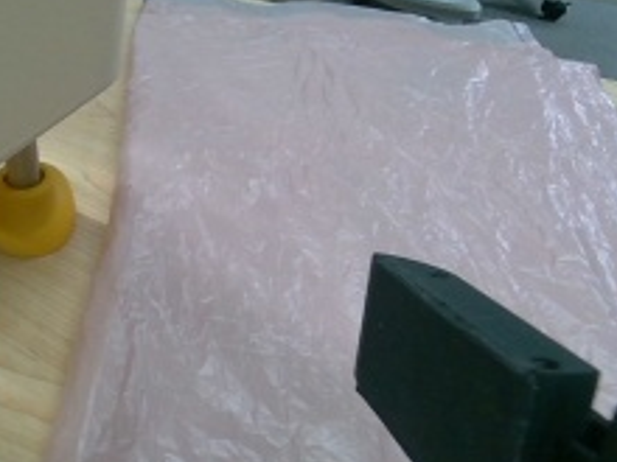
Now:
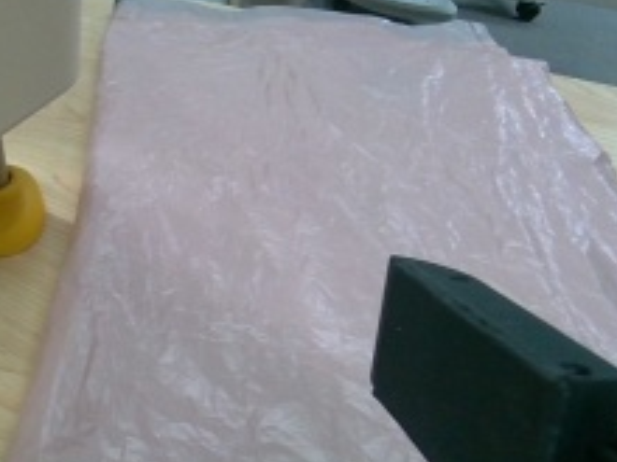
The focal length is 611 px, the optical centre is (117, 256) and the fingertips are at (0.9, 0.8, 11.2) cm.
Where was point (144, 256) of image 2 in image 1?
[181, 261]
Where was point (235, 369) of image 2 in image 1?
[277, 383]
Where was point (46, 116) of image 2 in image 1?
[81, 112]
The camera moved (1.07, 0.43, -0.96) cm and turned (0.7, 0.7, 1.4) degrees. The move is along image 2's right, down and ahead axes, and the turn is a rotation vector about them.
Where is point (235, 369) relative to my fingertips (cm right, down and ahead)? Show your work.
Same point in image 1: (277, 383)
Lens distortion: small
Without the rotation = (277, 383) rotated by (-0.7, -0.7, -1.4) degrees = (273, 387)
Parallax in x = 273 - 235 = 38 px
Pixels from centre = 273 - 117 = 156 px
Depth = (focal length × move right - pixels from centre × move ahead) / parallax = (611 × 1.07 - 156 × (-0.96)) / 38 = (653.77 - (-149.76)) / 38 = 803.53 / 38 = 21.1 cm
Right of the camera = (x - centre x) × depth / focal length = (235 - 117) × 21.1 / 611 = 4.1 cm
Down from the camera = (y - centre y) × depth / focal length = (369 - 256) × 21.1 / 611 = 3.9 cm
From the fingertips = (right, down, depth) - fingertips = (4.1, 3.9, 21.1) - (0.9, 0.8, 11.2) = (3.2, 3.1, 9.9) cm
Between the fingers? no
